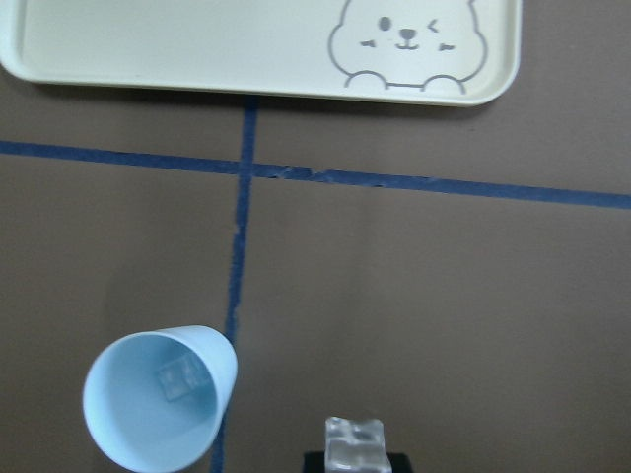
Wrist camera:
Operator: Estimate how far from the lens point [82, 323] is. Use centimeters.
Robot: around 33.6 cm
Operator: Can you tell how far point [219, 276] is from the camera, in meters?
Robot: around 0.332 m
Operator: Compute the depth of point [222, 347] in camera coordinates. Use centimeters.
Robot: around 30.1 cm
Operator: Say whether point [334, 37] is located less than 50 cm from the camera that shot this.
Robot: yes
